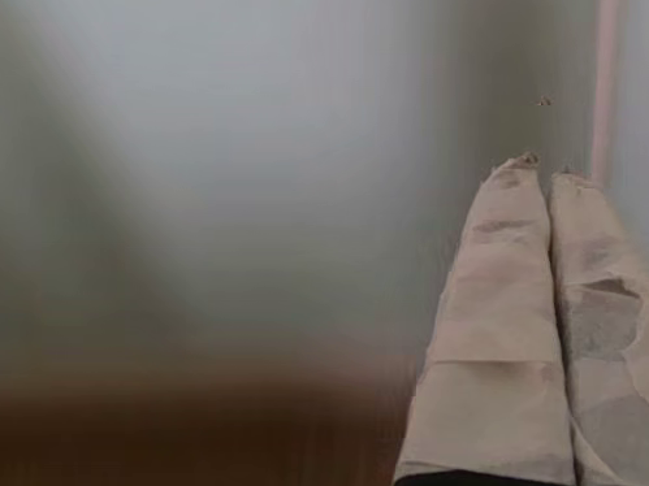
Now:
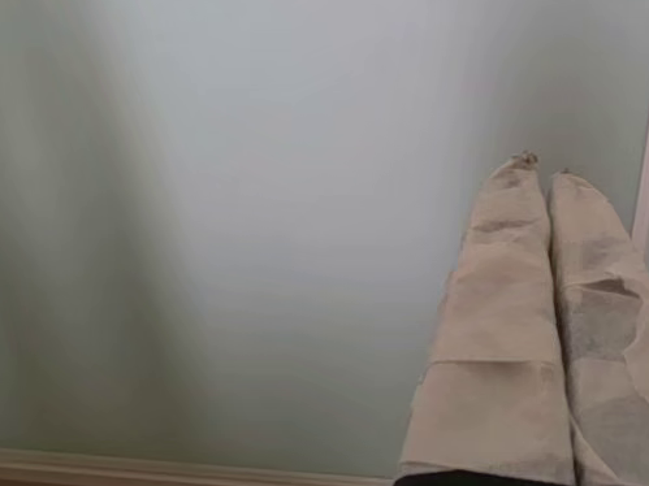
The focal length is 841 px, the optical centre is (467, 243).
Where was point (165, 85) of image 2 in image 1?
[68, 1]
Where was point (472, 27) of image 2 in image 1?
out of view
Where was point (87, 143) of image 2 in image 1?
out of view
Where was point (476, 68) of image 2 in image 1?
out of view
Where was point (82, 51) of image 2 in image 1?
out of view
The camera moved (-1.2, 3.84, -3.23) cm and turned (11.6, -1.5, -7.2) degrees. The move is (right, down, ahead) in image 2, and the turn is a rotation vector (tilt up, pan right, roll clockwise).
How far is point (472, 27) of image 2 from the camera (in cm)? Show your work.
In image 1: out of view, so can't triangulate
Estimated depth ≈ 54.9 cm
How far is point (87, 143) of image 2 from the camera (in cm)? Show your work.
In image 1: out of view, so can't triangulate
Estimated depth ≈ 62.2 cm
